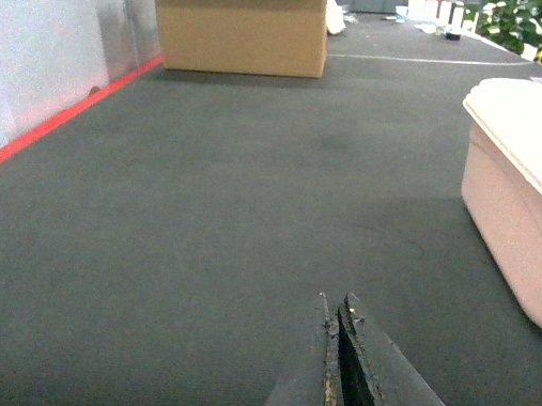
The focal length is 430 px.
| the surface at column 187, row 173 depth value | 67.7 cm |
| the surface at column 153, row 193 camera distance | 61.9 cm |
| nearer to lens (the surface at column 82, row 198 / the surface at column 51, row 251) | the surface at column 51, row 251 |
